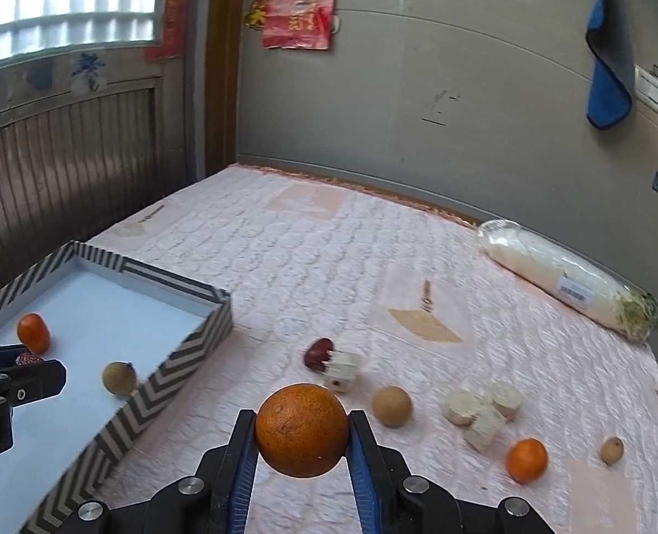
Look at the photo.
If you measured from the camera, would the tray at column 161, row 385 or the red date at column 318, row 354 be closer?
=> the tray
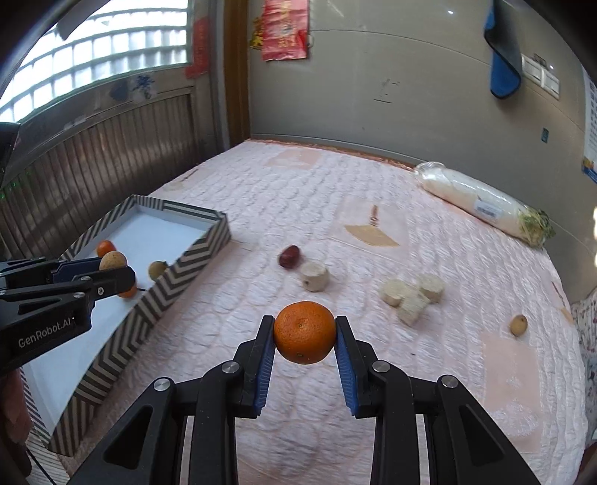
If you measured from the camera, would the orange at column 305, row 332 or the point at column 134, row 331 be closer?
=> the orange at column 305, row 332
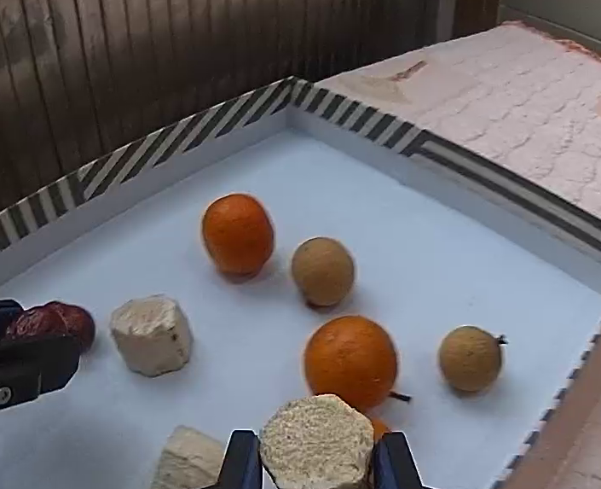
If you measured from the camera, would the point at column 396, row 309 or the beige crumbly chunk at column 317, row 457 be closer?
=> the beige crumbly chunk at column 317, row 457
